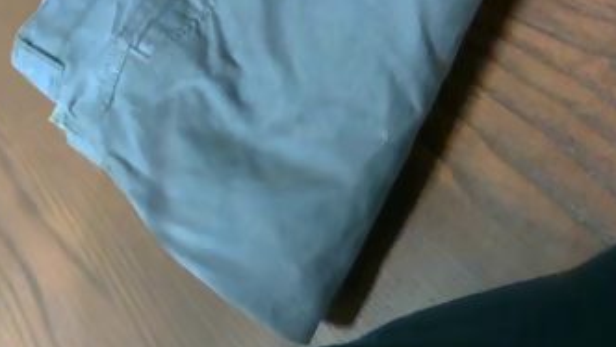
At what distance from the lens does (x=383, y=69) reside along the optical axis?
0.236 meters

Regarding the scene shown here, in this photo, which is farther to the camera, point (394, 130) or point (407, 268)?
point (407, 268)

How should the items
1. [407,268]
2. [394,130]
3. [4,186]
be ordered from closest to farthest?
1. [394,130]
2. [407,268]
3. [4,186]

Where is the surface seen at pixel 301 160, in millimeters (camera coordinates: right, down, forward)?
(-3, -5, 249)

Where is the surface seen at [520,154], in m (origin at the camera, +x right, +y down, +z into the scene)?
(0.082, -0.007, 0.241)

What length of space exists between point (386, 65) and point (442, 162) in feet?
0.170

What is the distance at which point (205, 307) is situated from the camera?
0.328 metres

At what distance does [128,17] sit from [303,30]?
10.7 centimetres

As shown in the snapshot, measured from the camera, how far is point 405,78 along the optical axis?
23.3 centimetres

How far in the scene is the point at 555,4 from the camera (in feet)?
0.803

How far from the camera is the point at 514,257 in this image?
0.773 feet

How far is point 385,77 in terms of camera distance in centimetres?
23.5

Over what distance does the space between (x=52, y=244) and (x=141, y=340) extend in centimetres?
12.5

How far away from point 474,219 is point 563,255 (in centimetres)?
3.6

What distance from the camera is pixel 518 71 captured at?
0.248 m

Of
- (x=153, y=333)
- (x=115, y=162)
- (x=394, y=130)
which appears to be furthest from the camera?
(x=153, y=333)

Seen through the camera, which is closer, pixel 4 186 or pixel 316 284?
pixel 316 284

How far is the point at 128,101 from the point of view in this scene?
11.78 inches

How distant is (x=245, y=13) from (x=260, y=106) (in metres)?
0.045

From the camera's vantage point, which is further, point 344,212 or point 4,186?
point 4,186

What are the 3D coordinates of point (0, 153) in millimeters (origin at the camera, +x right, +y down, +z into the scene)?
(-260, -17, 496)

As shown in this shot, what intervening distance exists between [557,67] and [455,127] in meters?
0.044

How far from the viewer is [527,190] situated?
238 mm
